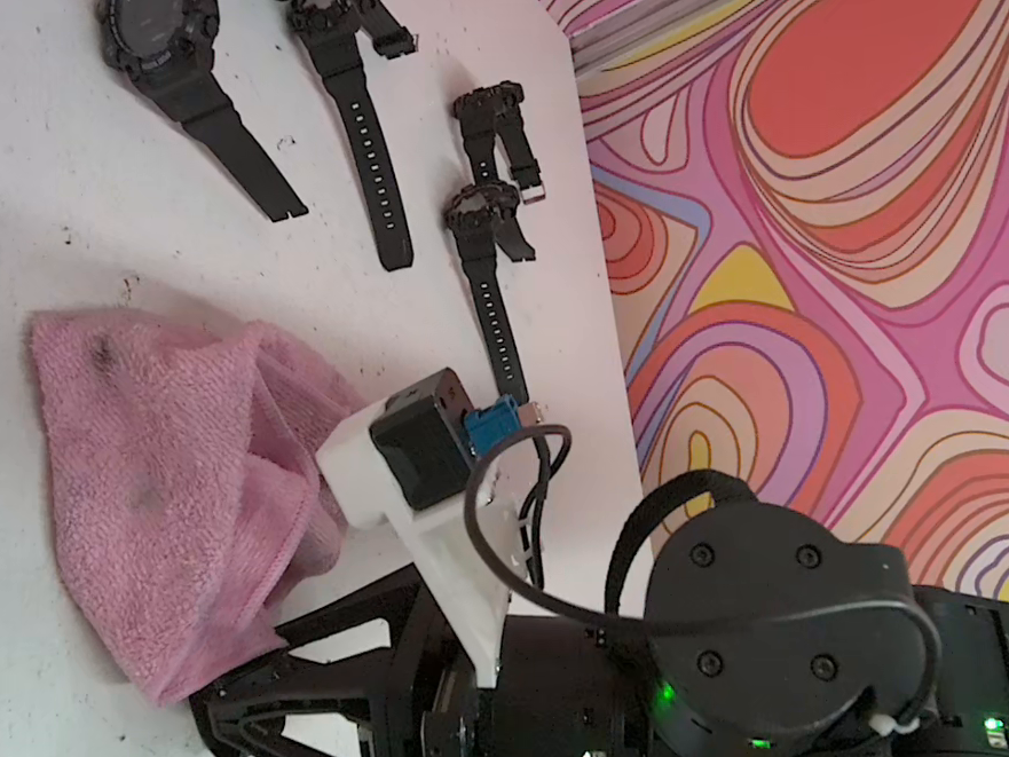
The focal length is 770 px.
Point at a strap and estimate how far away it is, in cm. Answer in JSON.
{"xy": [202, 109], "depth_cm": 32.7}
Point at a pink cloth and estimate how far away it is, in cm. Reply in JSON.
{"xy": [187, 419], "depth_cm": 27.1}
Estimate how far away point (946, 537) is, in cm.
73.1
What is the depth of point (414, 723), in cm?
26.3
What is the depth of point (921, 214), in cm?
76.6
